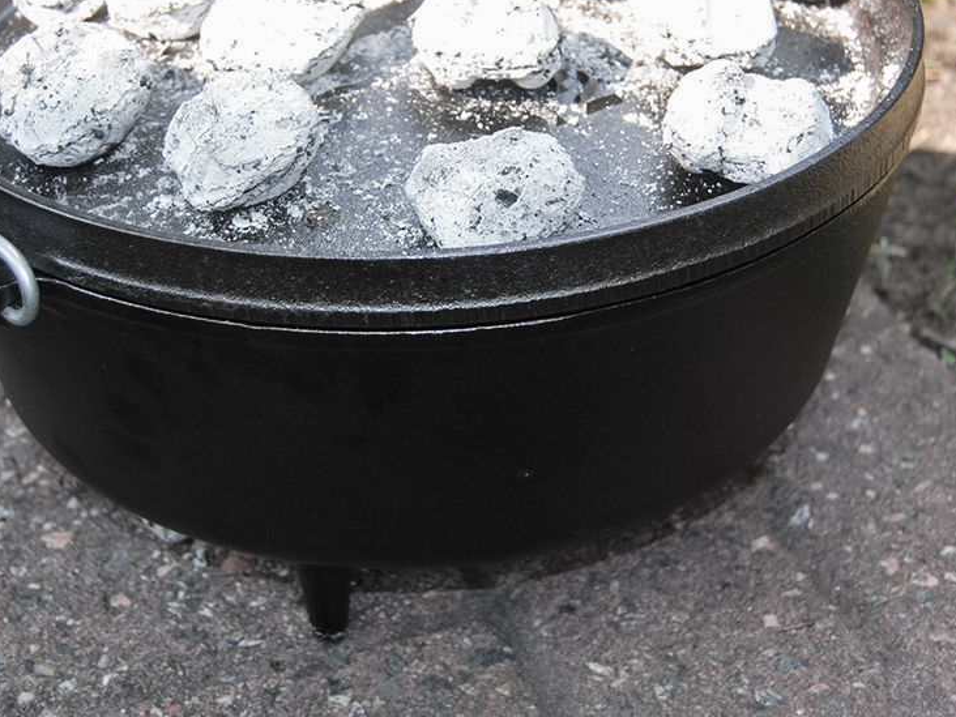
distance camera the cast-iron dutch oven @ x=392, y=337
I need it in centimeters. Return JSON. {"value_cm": 51.8}
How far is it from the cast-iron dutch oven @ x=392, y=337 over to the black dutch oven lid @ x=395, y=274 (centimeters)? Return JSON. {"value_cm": 2.2}
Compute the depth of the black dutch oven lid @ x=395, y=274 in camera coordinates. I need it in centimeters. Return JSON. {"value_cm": 50.6}
